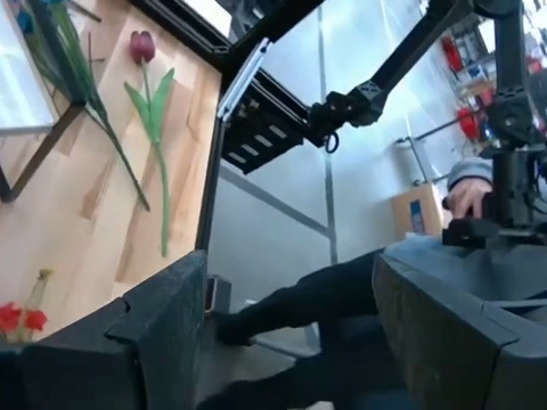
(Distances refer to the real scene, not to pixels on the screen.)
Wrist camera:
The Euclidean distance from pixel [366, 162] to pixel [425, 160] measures 3.6 feet.
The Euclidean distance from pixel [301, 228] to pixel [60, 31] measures 6.1 feet.
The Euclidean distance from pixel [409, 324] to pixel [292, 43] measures 10.0 feet.
